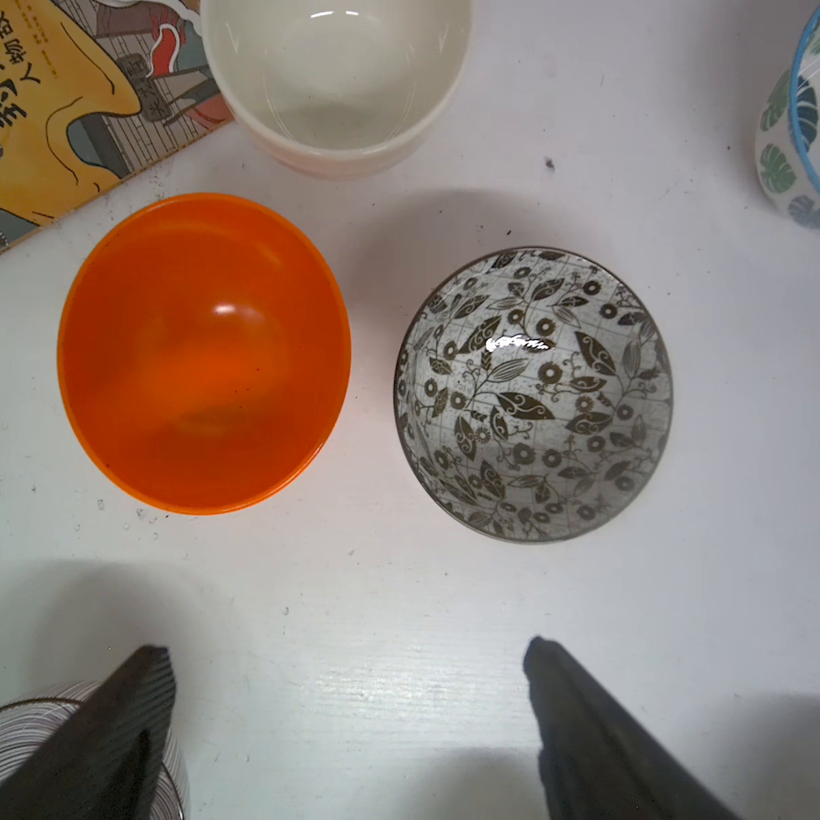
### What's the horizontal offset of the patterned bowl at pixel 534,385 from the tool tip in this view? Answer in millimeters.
93 millimeters to the right

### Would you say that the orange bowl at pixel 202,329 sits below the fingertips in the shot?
no

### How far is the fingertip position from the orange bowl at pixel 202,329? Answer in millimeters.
168 millimeters

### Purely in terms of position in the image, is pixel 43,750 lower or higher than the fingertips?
lower

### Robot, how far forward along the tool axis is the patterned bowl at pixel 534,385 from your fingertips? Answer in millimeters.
150 millimeters

